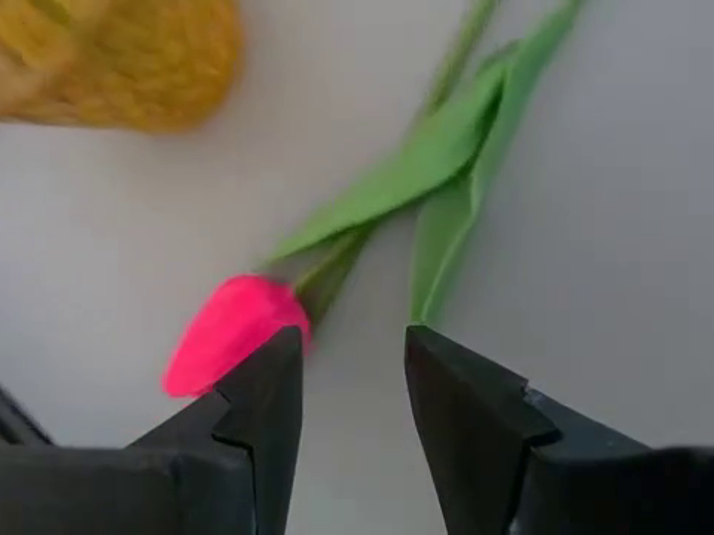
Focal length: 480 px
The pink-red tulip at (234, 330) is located two inches from the end effector's fingertips.
